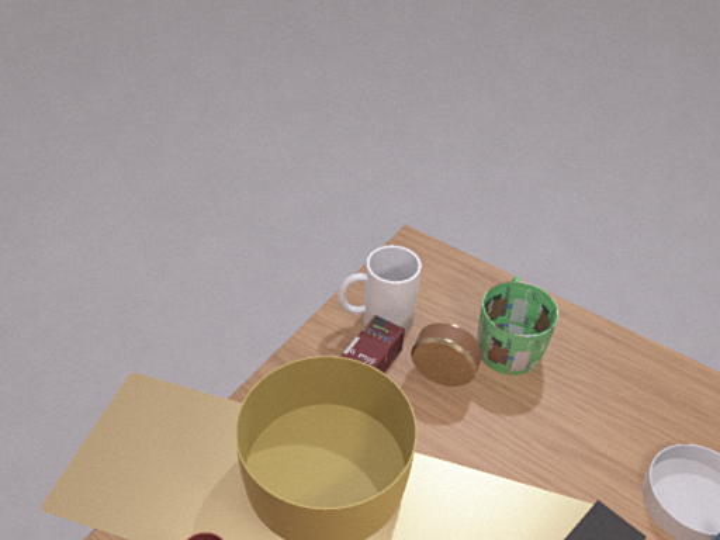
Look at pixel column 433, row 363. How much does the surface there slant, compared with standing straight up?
Approx. 0°.
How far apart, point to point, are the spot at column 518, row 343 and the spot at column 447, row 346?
Approx. 9.1 centimetres.
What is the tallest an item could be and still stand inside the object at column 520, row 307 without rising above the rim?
Approx. 7.5 centimetres.
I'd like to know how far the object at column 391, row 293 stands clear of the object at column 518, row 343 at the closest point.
Approx. 8.5 centimetres.
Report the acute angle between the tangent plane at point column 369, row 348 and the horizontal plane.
Approx. 0°.
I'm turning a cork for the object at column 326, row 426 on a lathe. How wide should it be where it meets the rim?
Approx. 19.0 centimetres.
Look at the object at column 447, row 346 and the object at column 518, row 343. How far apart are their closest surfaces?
Approx. 2.0 centimetres.
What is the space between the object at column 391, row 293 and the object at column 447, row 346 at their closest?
Approx. 4.2 centimetres.
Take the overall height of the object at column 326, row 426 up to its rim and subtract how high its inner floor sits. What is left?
Approx. 8.6 centimetres.
